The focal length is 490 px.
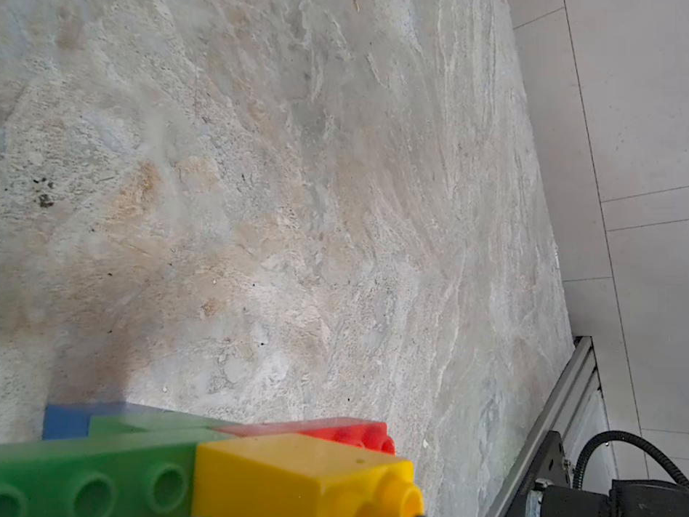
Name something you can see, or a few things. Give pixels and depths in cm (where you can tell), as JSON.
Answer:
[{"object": "yellow brick", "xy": [295, 510], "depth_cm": 8.4}, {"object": "blue brick", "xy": [69, 421]}]

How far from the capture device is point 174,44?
22.0 cm

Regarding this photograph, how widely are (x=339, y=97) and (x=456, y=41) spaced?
0.209 m

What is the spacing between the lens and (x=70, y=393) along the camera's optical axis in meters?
0.171

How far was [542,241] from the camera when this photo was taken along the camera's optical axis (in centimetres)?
60.3

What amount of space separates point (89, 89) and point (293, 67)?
0.418 ft

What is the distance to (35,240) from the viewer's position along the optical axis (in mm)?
166

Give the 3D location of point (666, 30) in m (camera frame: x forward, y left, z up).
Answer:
(0.575, -0.357, 0.237)

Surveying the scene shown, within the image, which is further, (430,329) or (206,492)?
(430,329)

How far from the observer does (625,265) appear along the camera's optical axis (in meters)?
0.663

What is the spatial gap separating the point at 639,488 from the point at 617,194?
1.181ft

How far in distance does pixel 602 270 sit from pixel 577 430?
0.204m

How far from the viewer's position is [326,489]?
8.3 centimetres

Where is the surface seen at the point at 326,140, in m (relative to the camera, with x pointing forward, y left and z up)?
(0.301, 0.013, 0.067)

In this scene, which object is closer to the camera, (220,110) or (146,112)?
(146,112)

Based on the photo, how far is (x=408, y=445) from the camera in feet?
1.106

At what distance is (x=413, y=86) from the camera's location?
0.394 m

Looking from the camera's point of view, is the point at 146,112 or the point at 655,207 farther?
the point at 655,207
